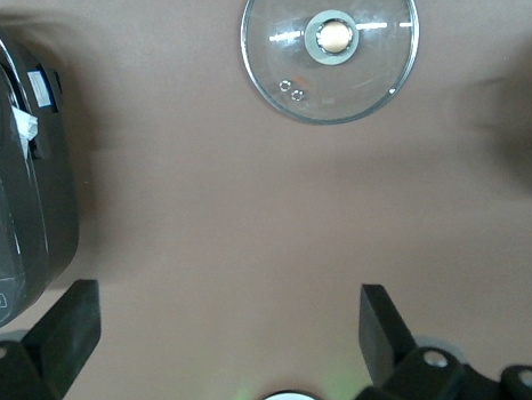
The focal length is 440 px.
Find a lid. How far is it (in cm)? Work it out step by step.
Pixel: (329, 33)
Endpoints: (241, 34), (417, 34)
Size in the image = 417 - 241 = 176 px
Physical size ~ 24.1 cm
Depth = focal length * physical size / size in the image = 440 * 24.1 / 176 = 60.2 cm
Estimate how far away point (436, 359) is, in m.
0.10
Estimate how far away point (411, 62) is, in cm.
61.0
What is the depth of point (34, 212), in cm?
49.6
